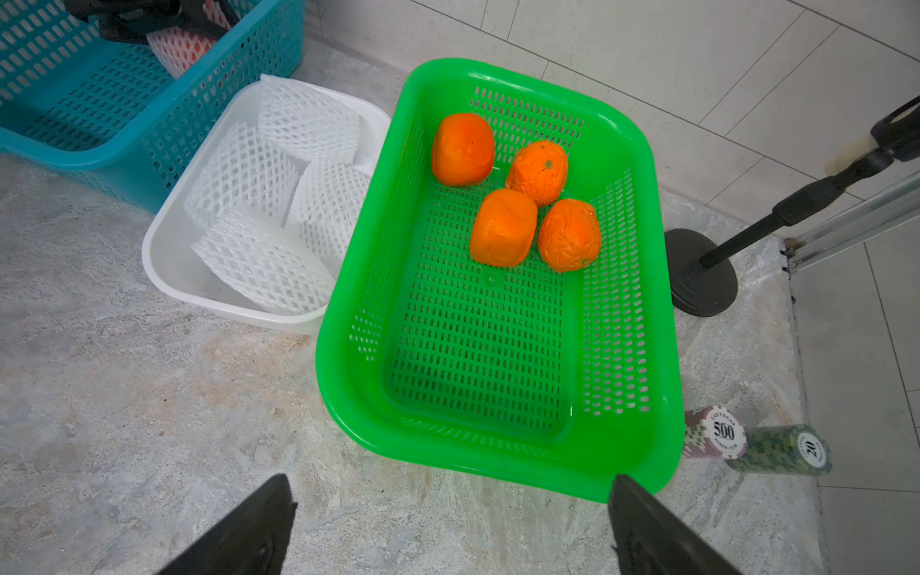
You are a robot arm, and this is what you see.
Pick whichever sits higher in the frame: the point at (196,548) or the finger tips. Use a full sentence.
The finger tips are higher in the frame.

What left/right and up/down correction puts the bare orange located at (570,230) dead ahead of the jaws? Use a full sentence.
Before approaching the bare orange located at (570,230), the arm must first move 12.4 cm to the right and 0.3 cm up.

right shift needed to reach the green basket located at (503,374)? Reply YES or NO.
YES

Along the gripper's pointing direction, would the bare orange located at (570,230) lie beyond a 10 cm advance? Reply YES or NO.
YES

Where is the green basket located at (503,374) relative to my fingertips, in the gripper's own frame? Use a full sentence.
The hand-frame displacement from the fingertips to the green basket located at (503,374) is 5.6 cm to the right, 11.8 cm down and 20.2 cm forward.

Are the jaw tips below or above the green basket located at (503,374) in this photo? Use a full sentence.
The jaw tips appear below the green basket located at (503,374) in the photo.

